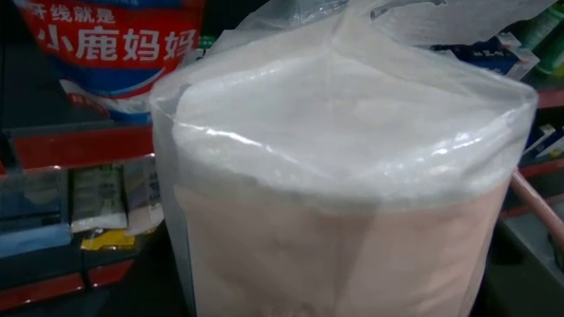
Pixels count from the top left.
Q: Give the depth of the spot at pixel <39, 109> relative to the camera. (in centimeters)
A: ~37.7 cm
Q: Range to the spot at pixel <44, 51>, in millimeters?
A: ~324 mm
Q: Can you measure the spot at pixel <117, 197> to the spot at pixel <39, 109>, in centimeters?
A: ~36.9 cm
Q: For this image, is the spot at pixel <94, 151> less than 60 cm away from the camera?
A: Yep
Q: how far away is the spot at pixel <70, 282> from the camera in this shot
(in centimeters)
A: ~67.0 cm
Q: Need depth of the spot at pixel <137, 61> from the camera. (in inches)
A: ~13.2 in
